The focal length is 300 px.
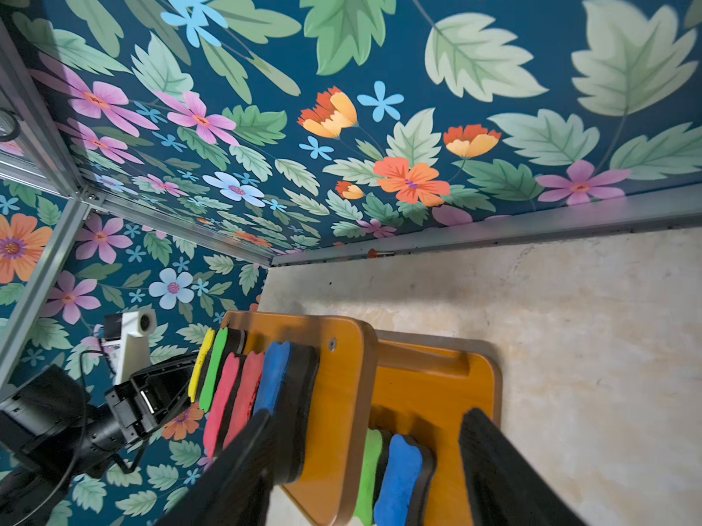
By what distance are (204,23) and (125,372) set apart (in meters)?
0.35

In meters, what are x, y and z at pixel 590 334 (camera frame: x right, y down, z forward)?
(0.166, 0.046, 0.200)

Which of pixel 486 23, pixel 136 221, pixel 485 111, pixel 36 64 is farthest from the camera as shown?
pixel 136 221

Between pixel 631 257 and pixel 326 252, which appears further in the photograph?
pixel 326 252

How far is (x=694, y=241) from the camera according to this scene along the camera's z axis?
173mm

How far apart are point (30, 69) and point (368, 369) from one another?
40.1 cm

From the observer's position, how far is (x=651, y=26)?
0.12 meters

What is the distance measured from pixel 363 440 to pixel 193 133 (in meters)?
0.33

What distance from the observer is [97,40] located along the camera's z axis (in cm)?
22.8

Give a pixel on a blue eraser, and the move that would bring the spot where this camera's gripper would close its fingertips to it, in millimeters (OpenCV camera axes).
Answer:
(273,378), offset (-50, 17, 86)

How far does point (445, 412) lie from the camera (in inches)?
10.35

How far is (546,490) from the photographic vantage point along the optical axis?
6.4 centimetres

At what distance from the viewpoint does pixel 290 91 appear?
226 millimetres

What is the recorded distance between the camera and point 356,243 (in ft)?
1.59

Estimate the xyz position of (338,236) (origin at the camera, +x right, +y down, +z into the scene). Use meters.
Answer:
(-0.020, -0.042, 0.498)

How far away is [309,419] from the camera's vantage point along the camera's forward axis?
0.18 m

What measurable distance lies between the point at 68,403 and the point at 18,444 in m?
0.05

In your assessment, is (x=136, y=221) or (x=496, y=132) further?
(x=136, y=221)
